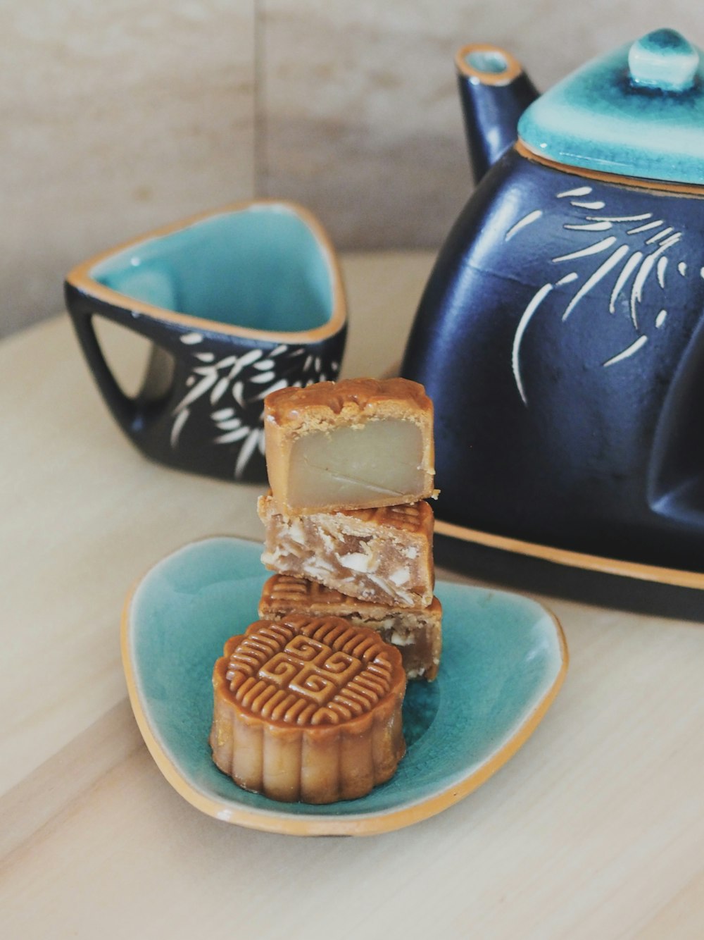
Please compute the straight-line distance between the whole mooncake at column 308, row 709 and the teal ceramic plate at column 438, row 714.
2.2 in
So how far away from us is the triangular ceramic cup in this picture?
22.2 in
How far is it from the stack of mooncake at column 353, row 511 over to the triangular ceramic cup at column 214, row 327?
4.1 in
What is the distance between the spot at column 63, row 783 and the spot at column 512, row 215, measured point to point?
8.4 in
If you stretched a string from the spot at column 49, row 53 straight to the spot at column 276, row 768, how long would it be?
13.9 in
